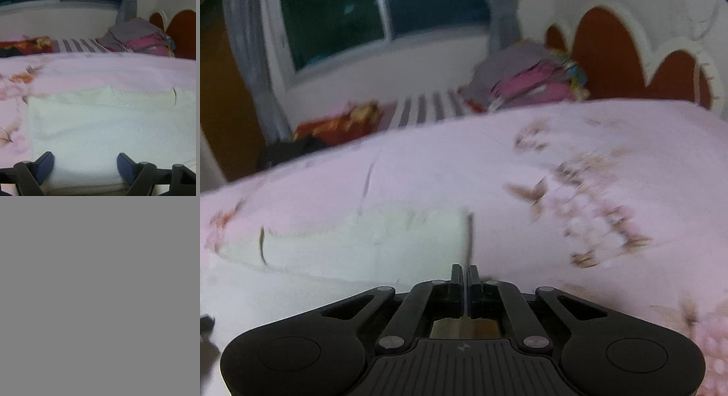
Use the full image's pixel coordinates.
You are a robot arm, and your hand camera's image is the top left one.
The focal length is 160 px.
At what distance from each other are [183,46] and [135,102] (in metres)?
1.445

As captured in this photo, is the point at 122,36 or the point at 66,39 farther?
the point at 66,39

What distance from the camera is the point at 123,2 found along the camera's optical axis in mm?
1624

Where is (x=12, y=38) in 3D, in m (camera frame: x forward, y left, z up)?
(1.501, 0.939, 0.704)

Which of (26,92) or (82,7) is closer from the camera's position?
(26,92)

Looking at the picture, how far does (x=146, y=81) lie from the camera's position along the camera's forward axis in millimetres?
332

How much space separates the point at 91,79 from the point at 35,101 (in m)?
0.122

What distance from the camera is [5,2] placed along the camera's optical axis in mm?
1306

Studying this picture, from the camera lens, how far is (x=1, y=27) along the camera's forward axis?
1392mm

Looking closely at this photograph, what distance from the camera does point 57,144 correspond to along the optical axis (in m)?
0.167

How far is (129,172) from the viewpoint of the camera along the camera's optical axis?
0.352 ft

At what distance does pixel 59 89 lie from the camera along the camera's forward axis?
263 mm

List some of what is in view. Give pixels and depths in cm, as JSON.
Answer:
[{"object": "red scalloped headboard", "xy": [189, 32], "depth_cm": 123.5}, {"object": "striped sheet", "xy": [81, 45], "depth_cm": 149.6}, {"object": "white garment", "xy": [111, 127], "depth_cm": 20.0}]

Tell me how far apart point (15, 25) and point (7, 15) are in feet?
0.522

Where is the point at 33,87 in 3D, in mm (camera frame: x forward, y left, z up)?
(261, 114, 22)

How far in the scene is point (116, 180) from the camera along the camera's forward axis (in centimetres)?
13.8

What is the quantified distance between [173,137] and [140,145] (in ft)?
0.189
